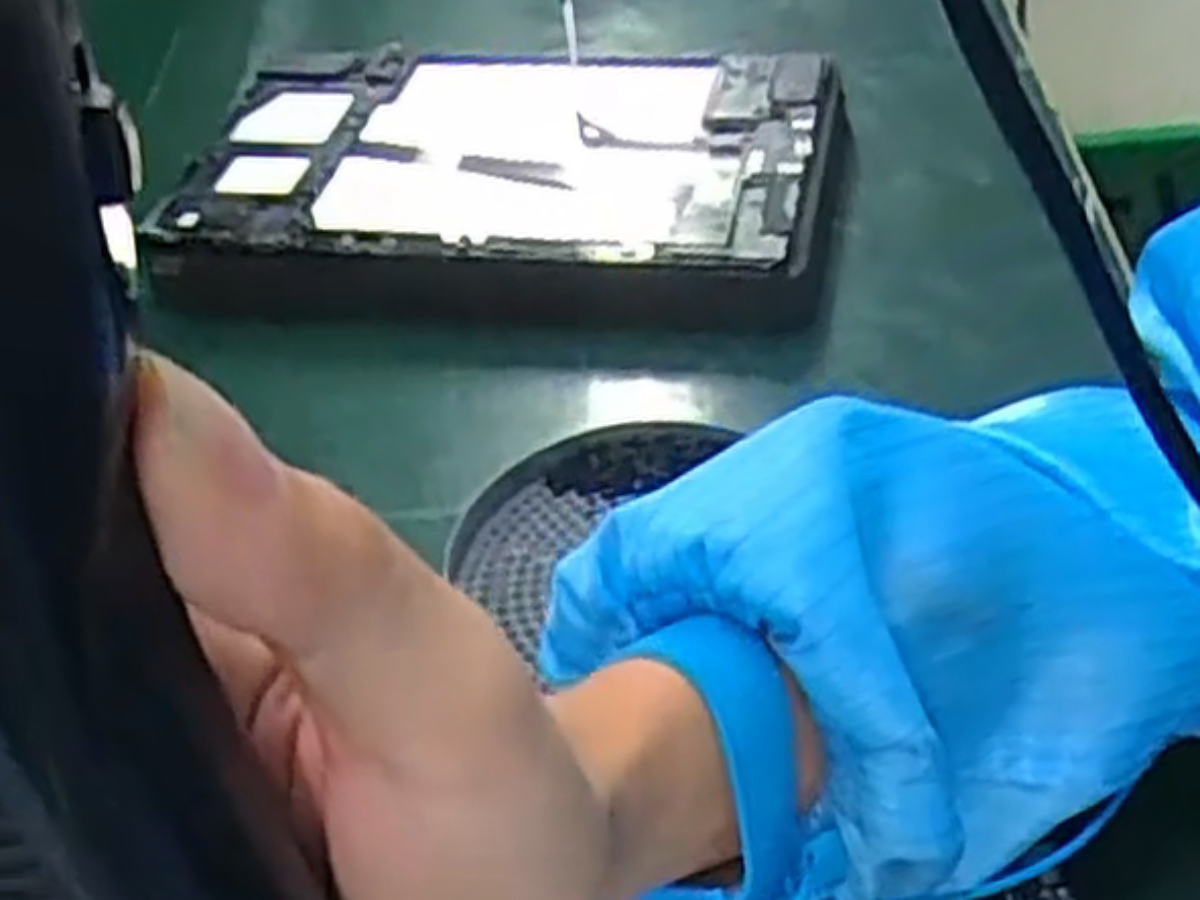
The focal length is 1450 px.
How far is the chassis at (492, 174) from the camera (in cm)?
55.8
